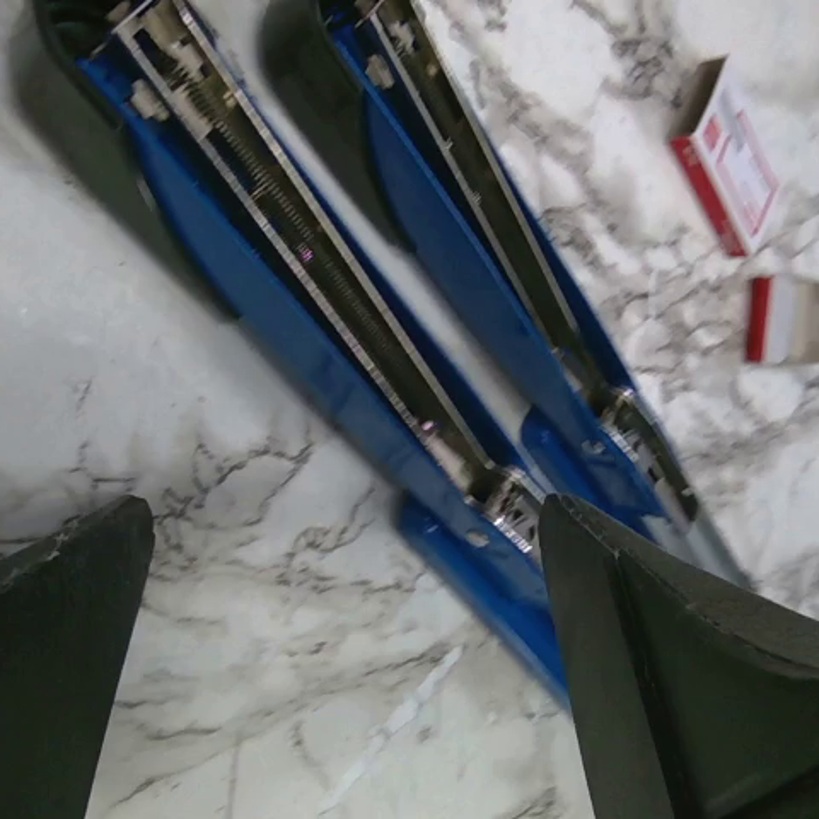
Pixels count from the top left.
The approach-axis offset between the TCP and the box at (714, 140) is seventeen centimetres.
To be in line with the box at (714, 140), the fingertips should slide thirteen centimetres right.
